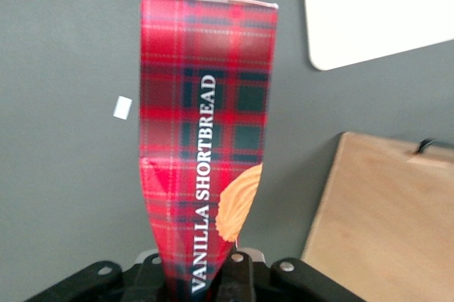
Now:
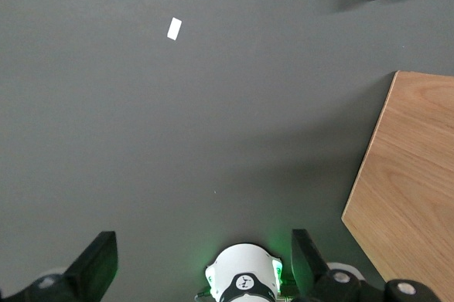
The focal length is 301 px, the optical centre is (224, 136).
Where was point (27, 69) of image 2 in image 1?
out of view
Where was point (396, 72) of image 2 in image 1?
[344, 133]
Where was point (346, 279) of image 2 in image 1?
on the gripper
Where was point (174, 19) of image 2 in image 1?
[121, 98]
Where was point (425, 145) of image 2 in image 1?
[378, 216]
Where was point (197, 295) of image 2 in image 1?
out of view
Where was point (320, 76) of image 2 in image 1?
[275, 142]
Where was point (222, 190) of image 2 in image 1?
hidden
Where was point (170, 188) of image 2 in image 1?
[128, 268]
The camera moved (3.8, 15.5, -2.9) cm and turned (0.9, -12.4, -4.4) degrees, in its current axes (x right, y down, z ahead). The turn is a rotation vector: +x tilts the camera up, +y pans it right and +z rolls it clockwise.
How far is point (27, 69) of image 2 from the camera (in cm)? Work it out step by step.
Same point in image 1: out of view, so can't triangulate
Depth by eye ~ 58.7 cm
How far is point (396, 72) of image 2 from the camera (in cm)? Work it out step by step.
Same point in image 1: (344, 133)
Lens distortion: small
Corrected for the turn = (344, 133) rotated by (-0.9, 12.4, 4.4) degrees = (428, 151)
Parallax in y = 151 - 72 = 79 px
Pixels from centre = 151 - 136 = 15 px
Depth = (focal length * move down - pixels from centre * move ahead) / parallax = (301 * 15.5 - 15 * (-2.9)) / 79 = (4665.5 - (-43.5)) / 79 = 4709 / 79 = 59.6 cm
